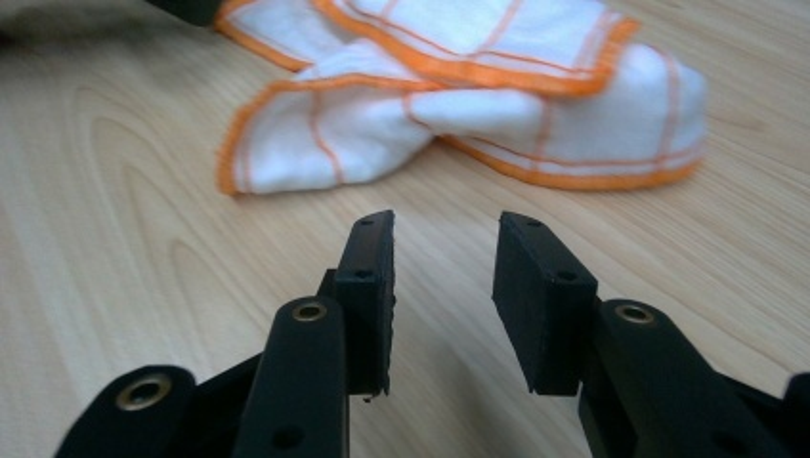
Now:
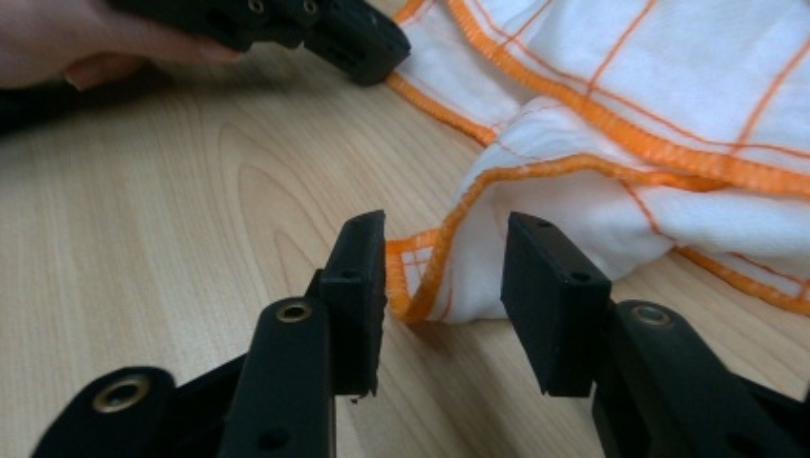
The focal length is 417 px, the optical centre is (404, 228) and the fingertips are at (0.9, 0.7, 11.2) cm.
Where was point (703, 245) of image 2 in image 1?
[454, 132]
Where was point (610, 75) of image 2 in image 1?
[396, 12]
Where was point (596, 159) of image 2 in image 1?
[363, 76]
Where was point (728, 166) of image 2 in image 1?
[467, 70]
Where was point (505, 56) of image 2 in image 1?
[331, 6]
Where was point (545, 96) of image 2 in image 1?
[361, 36]
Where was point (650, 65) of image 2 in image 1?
[424, 4]
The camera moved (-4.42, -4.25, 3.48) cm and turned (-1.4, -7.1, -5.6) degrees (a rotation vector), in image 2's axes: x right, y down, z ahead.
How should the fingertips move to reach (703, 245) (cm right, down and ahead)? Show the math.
Same point in image 1: (454, 132)
Lens distortion: small
With the camera's turn undone = (454, 132) rotated by (1.4, 7.1, 5.6) degrees = (518, 127)
Shift in x = 518 - 703 = -185 px
Pixels from centre = 518 - 404 = 114 px
Depth = (focal length × move right - pixels from centre × move ahead) / shift = (417 × (-4.42) - 114 × 3.48) / (-185) = (-1843.14 - 396.72) / (-185) = -2239.86 / (-185) = 12.1 cm
Right of the camera = (x - centre x) × depth / focal length = (703 - 404) × 12.1 / 417 = 8.7 cm
Down from the camera = (y - centre y) × depth / focal length = (245 - 228) × 12.1 / 417 = 0.5 cm
Offset = (right, down, depth) - fingertips = (8.7, 0.5, 12.1) - (0.9, 0.7, 11.2) = (7.8, -0.2, 0.9) cm
If I closed now, would that point be between the fingertips? no
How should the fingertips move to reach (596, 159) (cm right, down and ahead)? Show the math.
Same point in image 1: (363, 76)
Lens distortion: small
With the camera's turn undone = (363, 76) rotated by (1.4, 7.1, 5.6) degrees = (430, 64)
Shift in x = 430 - 596 = -166 px
Pixels from centre = 430 - 404 = 26 px
Depth = (focal length × move right - pixels from centre × move ahead) / shift = (417 × (-4.42) - 26 × 3.48) / (-166) = (-1843.14 - 90.48) / (-166) = -1933.62 / (-166) = 11.6 cm
Right of the camera = (x - centre x) × depth / focal length = (596 - 404) × 11.6 / 417 = 5.3 cm
Down from the camera = (y - centre y) × depth / focal length = (159 - 228) × 11.6 / 417 = -1.9 cm
Offset = (right, down, depth) - fingertips = (5.3, -1.9, 11.6) - (0.9, 0.7, 11.2) = (4.4, -2.6, 0.4) cm
If I closed now, would that point be between the fingertips? no
